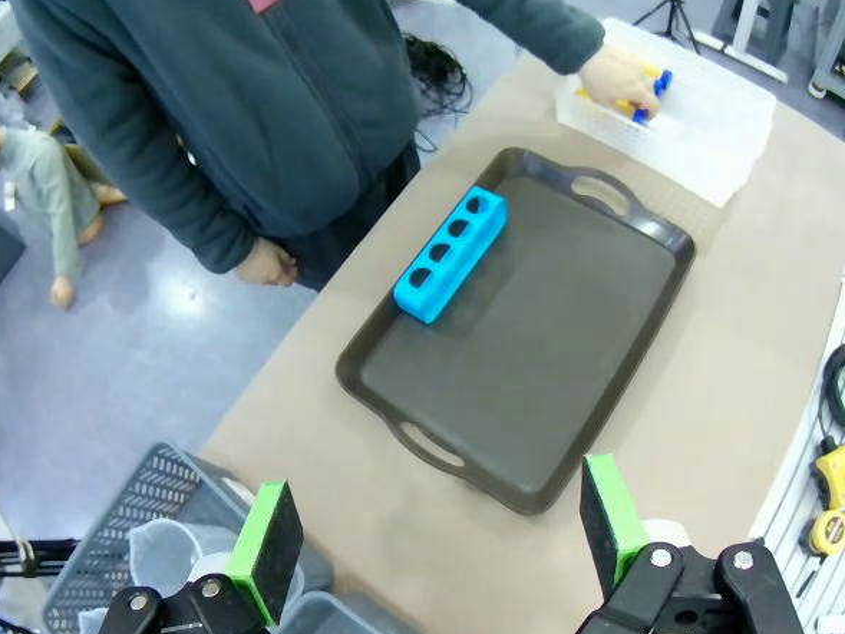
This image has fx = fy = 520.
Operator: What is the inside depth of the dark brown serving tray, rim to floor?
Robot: 0.9 in
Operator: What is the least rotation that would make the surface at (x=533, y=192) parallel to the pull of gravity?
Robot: 89 deg
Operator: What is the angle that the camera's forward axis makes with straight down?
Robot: 24 deg
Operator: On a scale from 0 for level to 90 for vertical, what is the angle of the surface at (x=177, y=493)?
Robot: 88 deg
